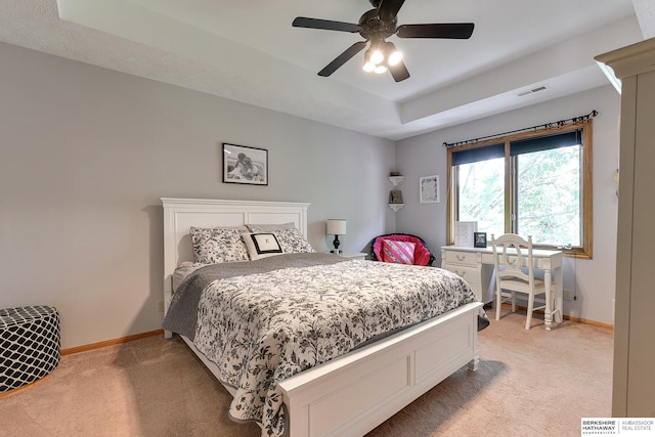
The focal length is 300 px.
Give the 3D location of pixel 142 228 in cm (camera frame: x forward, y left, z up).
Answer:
(287, 175, -10)

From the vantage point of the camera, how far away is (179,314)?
7.43 ft

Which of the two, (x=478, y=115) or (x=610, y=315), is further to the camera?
(x=478, y=115)

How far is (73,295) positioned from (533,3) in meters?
4.29

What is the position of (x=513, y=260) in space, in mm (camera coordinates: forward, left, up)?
(3295, -2015, -455)

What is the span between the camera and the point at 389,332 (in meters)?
1.67

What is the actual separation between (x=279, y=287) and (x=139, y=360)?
1.53m

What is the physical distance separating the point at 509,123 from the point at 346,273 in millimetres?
3109

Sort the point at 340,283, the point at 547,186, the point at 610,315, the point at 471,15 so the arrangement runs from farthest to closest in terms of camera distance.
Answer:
the point at 547,186 → the point at 610,315 → the point at 471,15 → the point at 340,283

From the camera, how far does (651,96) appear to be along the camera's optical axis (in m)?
0.69

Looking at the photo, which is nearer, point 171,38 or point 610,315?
point 171,38

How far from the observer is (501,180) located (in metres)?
3.97

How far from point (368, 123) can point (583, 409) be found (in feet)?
11.6

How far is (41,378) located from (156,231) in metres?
1.33

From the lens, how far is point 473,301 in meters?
2.30

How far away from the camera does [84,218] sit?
8.50ft

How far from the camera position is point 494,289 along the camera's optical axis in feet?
12.6

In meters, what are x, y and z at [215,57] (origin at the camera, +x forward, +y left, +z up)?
(2.63, 0.97, 1.39)

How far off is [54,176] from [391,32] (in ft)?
9.34

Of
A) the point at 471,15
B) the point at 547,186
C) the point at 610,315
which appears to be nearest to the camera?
the point at 471,15

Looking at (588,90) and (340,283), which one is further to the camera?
(588,90)

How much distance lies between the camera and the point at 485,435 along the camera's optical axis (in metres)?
1.57

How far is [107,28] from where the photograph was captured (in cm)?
215
